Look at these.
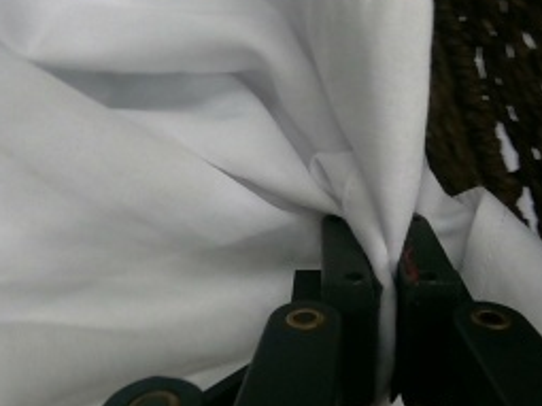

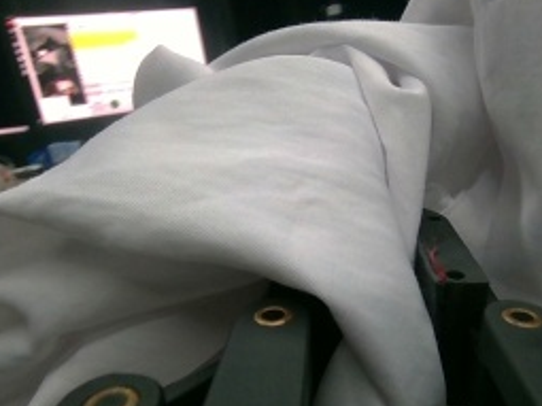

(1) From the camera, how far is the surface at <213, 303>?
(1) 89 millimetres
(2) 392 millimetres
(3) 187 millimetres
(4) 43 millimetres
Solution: 1
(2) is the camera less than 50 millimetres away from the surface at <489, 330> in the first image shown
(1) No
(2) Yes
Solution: 1
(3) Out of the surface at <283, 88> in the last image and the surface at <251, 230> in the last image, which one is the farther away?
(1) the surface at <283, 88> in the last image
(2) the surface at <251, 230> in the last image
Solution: 1
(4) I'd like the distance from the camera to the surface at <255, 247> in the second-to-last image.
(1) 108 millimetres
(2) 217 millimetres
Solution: 1
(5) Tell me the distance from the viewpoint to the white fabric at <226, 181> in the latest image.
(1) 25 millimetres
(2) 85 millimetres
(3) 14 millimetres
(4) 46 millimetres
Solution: 2
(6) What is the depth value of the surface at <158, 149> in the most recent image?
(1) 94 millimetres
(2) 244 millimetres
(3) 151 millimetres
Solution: 1
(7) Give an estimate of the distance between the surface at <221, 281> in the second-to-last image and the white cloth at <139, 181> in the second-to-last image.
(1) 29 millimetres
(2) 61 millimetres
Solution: 1
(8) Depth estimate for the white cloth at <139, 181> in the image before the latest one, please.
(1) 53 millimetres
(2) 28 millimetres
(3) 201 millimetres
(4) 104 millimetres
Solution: 4
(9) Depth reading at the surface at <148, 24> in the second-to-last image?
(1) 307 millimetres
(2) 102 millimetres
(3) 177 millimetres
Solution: 2
